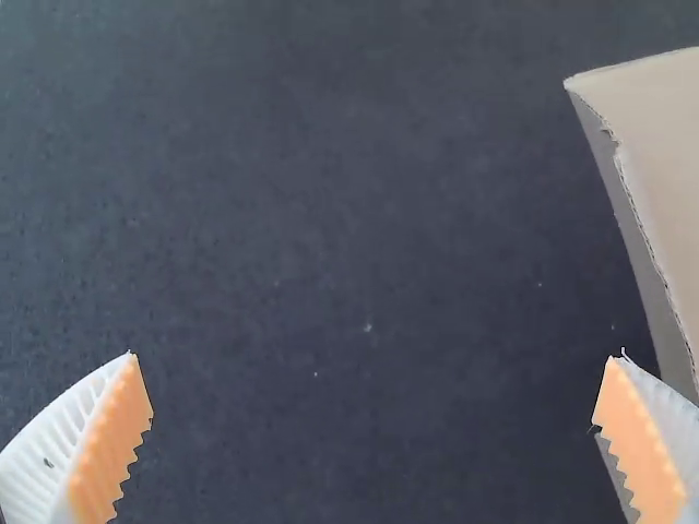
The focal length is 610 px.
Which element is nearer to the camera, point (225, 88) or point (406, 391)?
point (406, 391)

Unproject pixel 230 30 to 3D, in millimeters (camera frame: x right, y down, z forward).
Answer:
(-109, -181, 404)

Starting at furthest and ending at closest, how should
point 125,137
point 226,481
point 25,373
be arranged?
point 125,137 → point 25,373 → point 226,481

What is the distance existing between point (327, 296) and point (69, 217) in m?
0.19

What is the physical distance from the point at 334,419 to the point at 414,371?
47mm

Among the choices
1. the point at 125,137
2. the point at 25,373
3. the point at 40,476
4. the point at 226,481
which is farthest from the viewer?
the point at 125,137

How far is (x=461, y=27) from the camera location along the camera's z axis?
390 mm

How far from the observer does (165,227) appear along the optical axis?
0.34m

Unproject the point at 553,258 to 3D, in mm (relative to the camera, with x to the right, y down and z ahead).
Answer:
(97, -8, 322)

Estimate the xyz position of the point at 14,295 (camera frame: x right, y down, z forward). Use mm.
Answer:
(-244, 15, 336)

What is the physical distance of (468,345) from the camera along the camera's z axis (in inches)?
12.11

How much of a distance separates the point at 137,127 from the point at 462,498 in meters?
0.31

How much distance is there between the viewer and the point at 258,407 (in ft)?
0.99

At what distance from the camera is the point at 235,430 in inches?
11.73

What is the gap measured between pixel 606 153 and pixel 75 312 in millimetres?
305

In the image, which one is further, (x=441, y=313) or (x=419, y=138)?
(x=419, y=138)

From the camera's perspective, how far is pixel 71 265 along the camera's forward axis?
0.34 m

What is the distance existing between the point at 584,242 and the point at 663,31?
0.701 feet

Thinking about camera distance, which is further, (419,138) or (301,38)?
(301,38)

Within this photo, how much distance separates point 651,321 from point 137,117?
35.7cm

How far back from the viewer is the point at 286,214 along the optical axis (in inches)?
13.47

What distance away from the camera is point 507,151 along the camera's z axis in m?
0.35

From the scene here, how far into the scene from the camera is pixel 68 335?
12.71 inches
